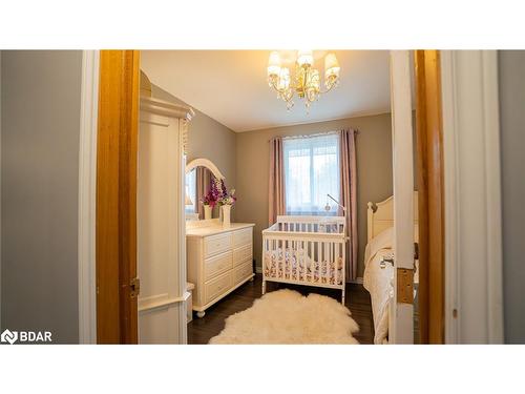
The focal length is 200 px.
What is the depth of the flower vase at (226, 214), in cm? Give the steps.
Edge pixels: (226, 204), (226, 226)
True size ≈ 30.8 cm
Size in pixels = 226 - 204 = 22 px
Depth = focal length × true size / size in pixels = 200 × 30.8 / 22 = 280.0 cm
